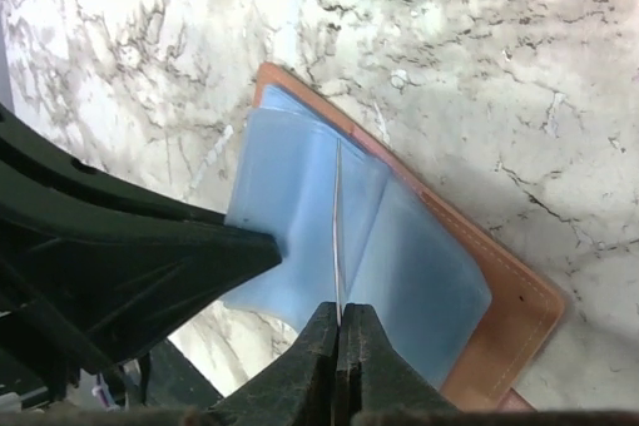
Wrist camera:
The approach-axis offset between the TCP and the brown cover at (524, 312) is 0.01 metres.
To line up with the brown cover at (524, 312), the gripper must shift right.
